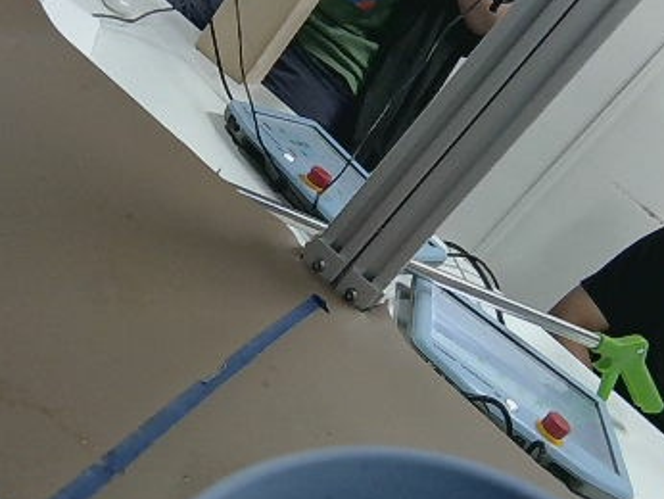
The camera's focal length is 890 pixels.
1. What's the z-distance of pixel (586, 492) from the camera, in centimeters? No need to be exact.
94
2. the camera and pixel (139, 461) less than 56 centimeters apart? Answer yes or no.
Yes.
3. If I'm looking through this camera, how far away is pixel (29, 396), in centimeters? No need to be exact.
37
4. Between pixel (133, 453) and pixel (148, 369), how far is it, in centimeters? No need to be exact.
6
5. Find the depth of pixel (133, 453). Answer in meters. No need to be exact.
0.39
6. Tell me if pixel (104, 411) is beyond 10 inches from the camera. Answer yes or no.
Yes.
